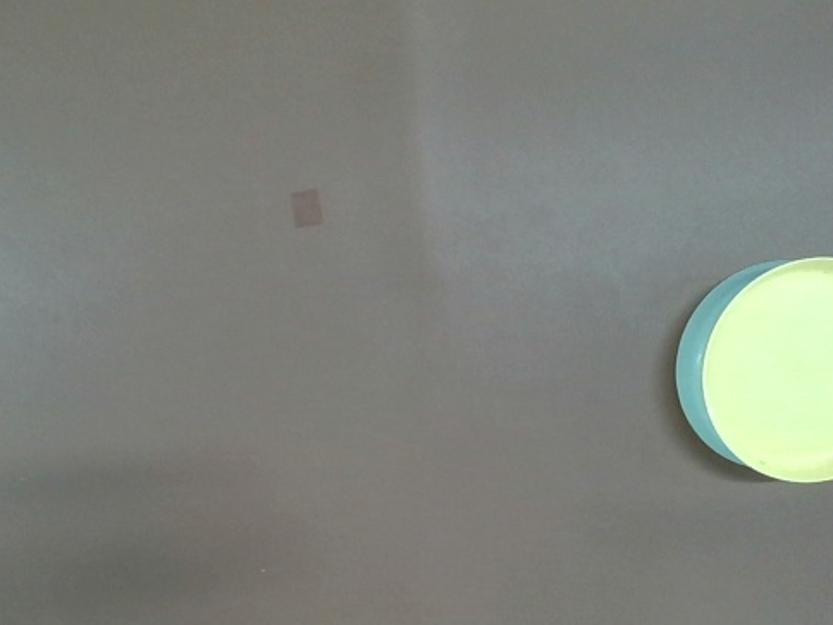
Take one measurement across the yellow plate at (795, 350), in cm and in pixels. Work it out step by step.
Real size ~ 18.5 cm
Opposite edges: (794, 262), (794, 481)
Size in pixels = 481 - 262 = 219 px
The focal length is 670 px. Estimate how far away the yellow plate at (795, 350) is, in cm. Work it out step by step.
Depth = focal length * real size / size in pixels = 670 * 18.5 / 219 = 56.6 cm
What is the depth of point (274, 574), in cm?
59.7
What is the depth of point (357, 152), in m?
0.56
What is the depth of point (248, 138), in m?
0.56
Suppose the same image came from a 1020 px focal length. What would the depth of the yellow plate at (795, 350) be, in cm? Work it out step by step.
Depth = focal length * real size / size in pixels = 1020 * 18.5 / 219 = 86.2 cm
